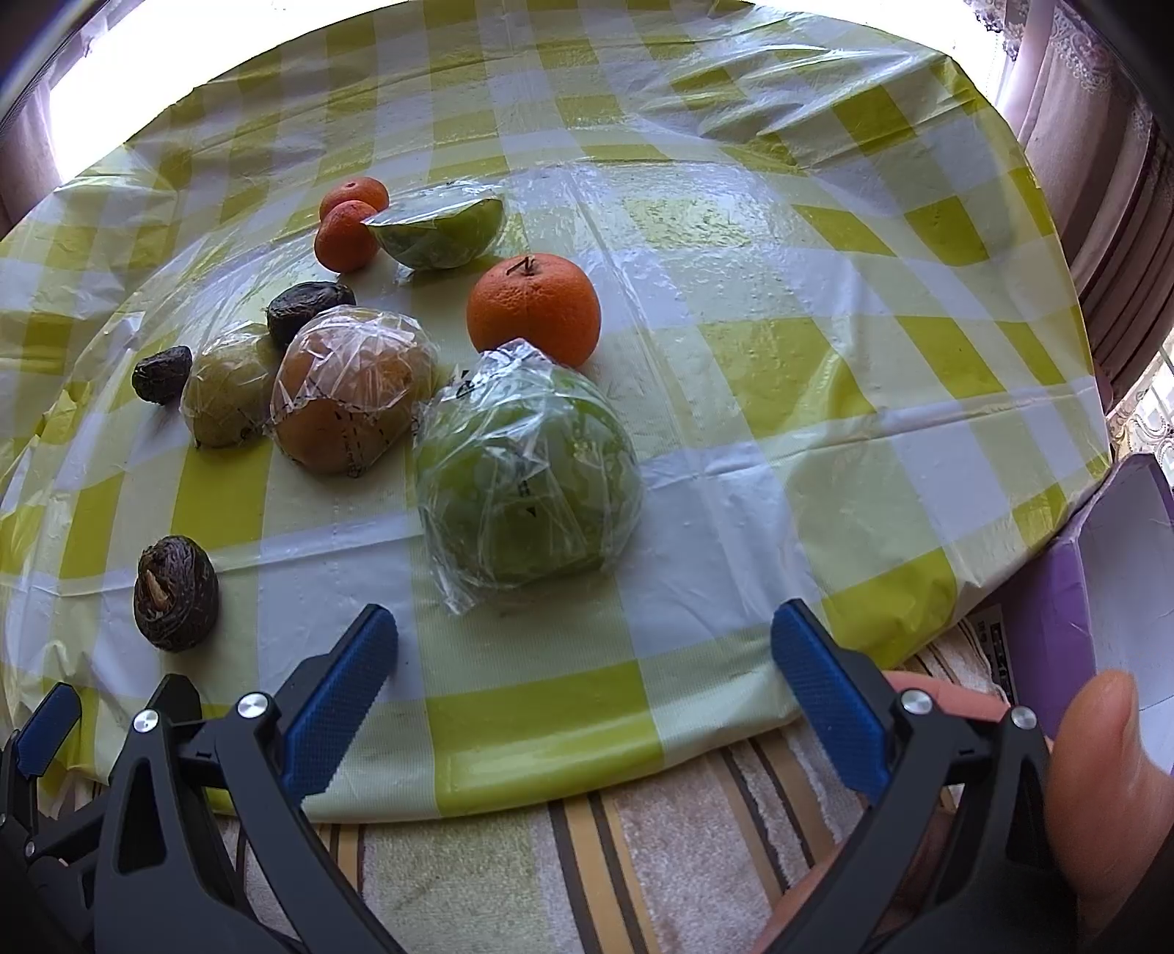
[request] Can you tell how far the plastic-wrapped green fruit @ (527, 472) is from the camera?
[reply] About 10 cm.
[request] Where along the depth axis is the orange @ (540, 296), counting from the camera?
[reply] About 13 cm.
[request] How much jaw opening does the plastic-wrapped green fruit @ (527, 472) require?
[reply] About 6 cm.
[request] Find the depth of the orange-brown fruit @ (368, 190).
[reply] About 19 cm.
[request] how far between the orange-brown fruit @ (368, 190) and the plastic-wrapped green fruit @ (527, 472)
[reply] About 21 cm.
